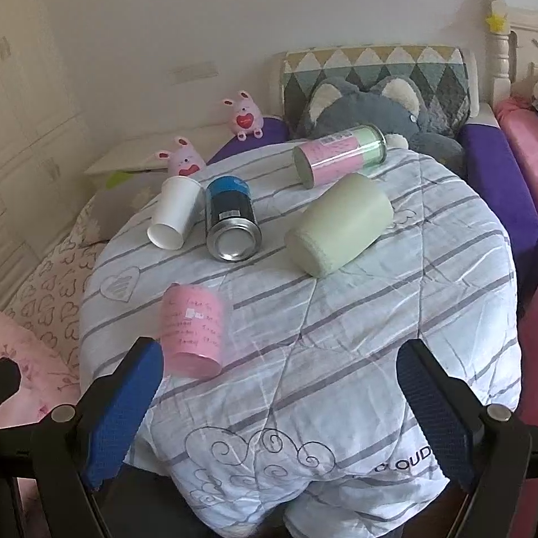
Input: Which way would a fan aimed from the pale green cup at pixel (341, 224) at the pink cup at pixel (195, 329) push the air, right or left as seen by the camera?
Output: Left.
Input: If the robot grabbed the pink-and-green cylinder at pixel (339, 154) when it meant to grab the white paper cup at pixel (173, 219), did it err to the right or left?
Output: Right.
